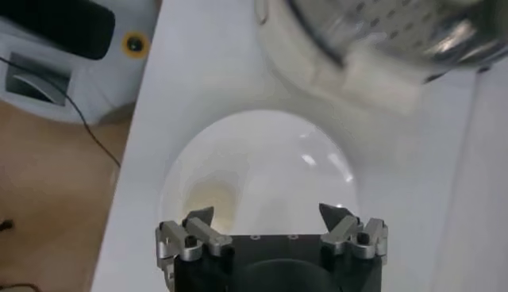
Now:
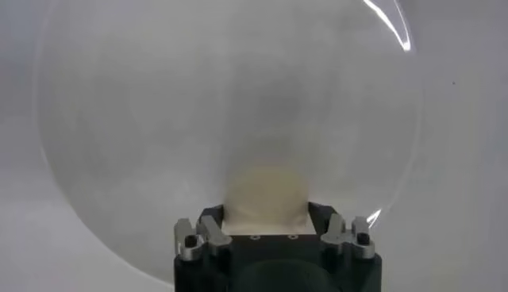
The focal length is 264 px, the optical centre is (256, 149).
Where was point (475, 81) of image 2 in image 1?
[393, 208]
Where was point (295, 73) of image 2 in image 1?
[293, 194]
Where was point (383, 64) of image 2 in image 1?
[341, 196]
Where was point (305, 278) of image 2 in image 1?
on the gripper
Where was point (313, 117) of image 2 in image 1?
[299, 219]
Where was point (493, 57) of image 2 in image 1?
[404, 196]
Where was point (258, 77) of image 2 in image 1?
[273, 194]
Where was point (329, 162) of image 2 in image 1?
hidden
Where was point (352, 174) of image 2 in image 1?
hidden
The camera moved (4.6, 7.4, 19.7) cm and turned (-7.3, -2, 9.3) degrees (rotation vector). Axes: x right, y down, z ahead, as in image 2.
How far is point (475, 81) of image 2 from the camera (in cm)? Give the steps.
Match in image 1: (393, 208)
Lens distortion: small
With the camera's turn undone = (393, 208) rotated by (7.3, 2, -9.3) degrees = (408, 151)
Shift in y = 151 − 81 = 70 px
Pixels from centre = 151 − 149 = 2 px
Depth = (focal length × move down − pixels from centre × move ahead) / shift = (264 × 7.4 − 2 × 19.7) / 70 = (1953.6 − 39.4) / 70 = 1914.2 / 70 = 27.3 cm
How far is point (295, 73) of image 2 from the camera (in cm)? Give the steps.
Match in image 1: (293, 194)
Lens distortion: small
With the camera's turn undone = (293, 194) rotated by (7.3, 2, -9.3) degrees = (306, 153)
Shift in y = 153 − 73 = 80 px
Pixels from centre = 153 − 149 = 4 px
Depth = (focal length × move down − pixels from centre × move ahead) / shift = (264 × 7.4 − 4 × 19.7) / 80 = (1953.6 − 78.8) / 80 = 1874.8 / 80 = 23.4 cm
